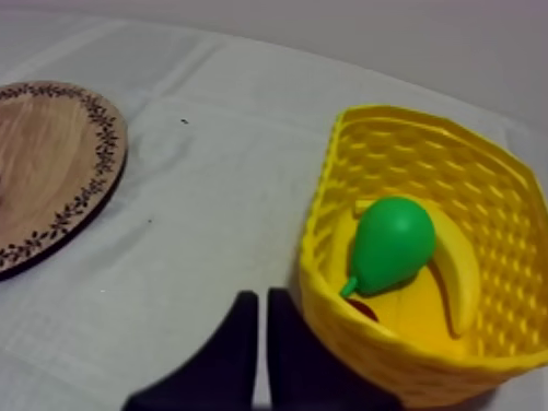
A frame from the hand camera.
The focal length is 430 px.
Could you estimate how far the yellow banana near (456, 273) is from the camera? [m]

Close to 0.322 m.

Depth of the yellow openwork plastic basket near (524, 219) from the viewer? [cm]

It's roughly 30.4 cm from the lens.

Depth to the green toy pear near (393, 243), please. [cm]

That's 30.9 cm.

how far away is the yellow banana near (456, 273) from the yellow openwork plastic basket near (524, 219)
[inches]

About 2.9 in, straight-line.

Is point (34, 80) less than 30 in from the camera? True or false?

True.

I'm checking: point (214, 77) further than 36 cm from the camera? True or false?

True.

